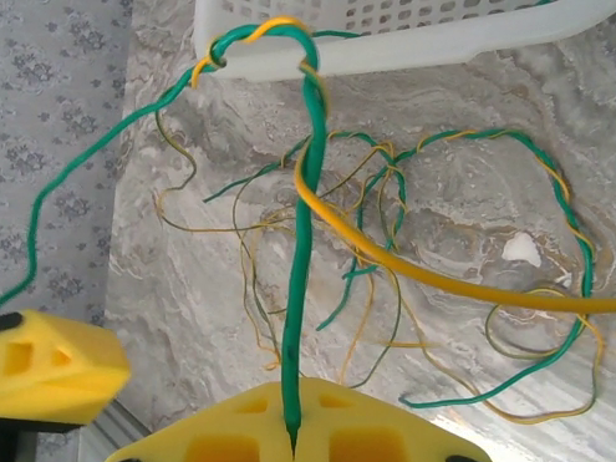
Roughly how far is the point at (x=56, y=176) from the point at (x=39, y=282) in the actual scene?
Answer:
0.146 m
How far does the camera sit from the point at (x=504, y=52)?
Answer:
0.286 m
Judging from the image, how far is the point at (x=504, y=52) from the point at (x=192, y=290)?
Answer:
0.365 m
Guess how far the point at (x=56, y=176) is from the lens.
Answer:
0.640 m
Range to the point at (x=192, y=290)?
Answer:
0.508 m
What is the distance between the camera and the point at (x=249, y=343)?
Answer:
0.443 m
